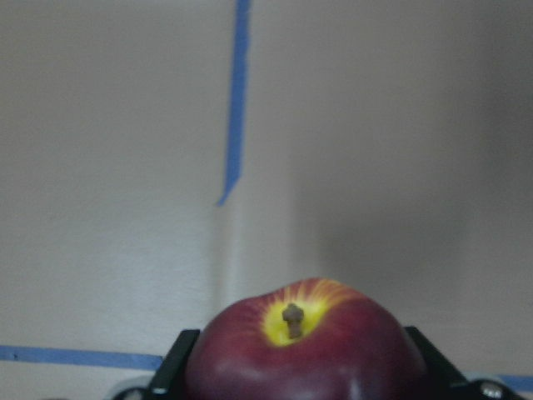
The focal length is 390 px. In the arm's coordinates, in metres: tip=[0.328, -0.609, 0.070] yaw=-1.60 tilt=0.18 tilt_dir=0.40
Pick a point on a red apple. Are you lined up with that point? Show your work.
Red apple: at (330, 346)
Going straight down, the gripper lands at: (296, 339)
Gap right in the picture: about 0.011 m
Gap up in the picture: about 0.012 m
Picture right, in the arm's axes = (cos(yaw), sin(yaw)) = (cos(-1.60), sin(-1.60)) = (-0.029, -1.000)
Picture up, in the arm's axes = (-sin(yaw), cos(yaw)) = (1.000, -0.029)
Move = gap right * picture right + gap up * picture up = 0.011 * (-0.029, -1.000) + 0.012 * (1.000, -0.029) = (0.012, -0.011) m
New position = tip + move = (0.328, -0.609) + (0.012, -0.011) = (0.340, -0.620) m
Length of the move = sqrt(0.012^2 + (-0.011)^2) = 0.016 m
Lined up (within 0.02 m)? 0.016 < 0.02, so yes
